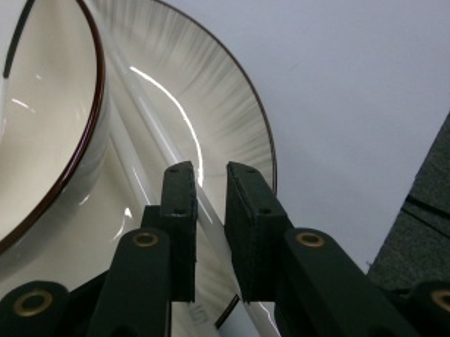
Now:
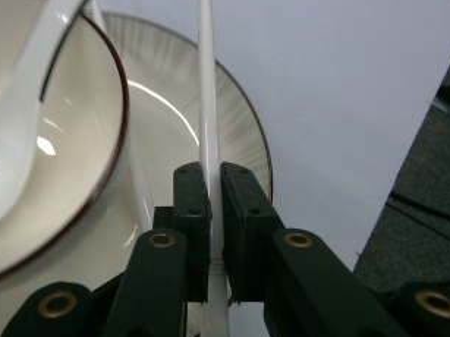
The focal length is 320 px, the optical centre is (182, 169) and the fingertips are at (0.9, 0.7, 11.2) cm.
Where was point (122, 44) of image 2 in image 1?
[112, 20]
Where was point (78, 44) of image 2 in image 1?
[51, 10]
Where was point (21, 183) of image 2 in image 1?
out of view
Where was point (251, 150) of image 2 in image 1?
[253, 143]
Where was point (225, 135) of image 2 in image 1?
[224, 125]
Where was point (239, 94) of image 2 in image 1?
[243, 79]
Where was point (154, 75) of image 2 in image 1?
[148, 55]
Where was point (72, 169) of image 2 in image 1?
[48, 156]
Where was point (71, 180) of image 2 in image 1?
[47, 171]
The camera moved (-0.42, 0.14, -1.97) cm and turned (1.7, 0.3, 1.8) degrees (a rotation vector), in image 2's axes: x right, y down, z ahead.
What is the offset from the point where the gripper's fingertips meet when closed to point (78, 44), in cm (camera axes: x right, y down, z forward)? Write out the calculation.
In image 1: (51, 10)
Lens distortion: small
With the camera's turn undone = (51, 10) rotated by (-1.7, -0.3, -1.8) degrees = (46, 25)
Shift in x = 46 - 78 = -32 px
Pixels from centre = 46 - 182 = -136 px
Depth = (focal length × move right - pixels from centre × move ahead) / shift = (320 × (-0.42) - (-136) × (-1.97)) / (-32) = (-134.4 - 267.92) / (-32) = -402.32 / (-32) = 12.6 cm
Right of the camera = (x - centre x) × depth / focal length = (78 - 182) × 12.6 / 320 = -4.1 cm
Down from the camera = (y - centre y) × depth / focal length = (44 - 169) × 12.6 / 320 = -4.9 cm
Offset = (right, down, depth) - fingertips = (-4.1, -4.9, 12.6) - (0.9, 0.7, 11.2) = (-5.0, -5.6, 1.4) cm
Would the fingertips close on that exact spot? no
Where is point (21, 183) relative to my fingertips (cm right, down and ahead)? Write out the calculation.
In image 1: out of view, so can't triangulate
Depth ≈ 13.1 cm
Right of the camera = (x - centre x) × depth / focal length = (21 - 182) × 13.1 / 320 = -6.6 cm
Down from the camera = (y - centre y) × depth / focal length = (183 - 169) × 13.1 / 320 = 0.6 cm
Offset = (right, down, depth) - fingertips = (-6.6, 0.6, 13.1) - (0.9, 0.7, 11.2) = (-7.5, -0.1, 1.9) cm
Would the fingertips close on that exact spot? no
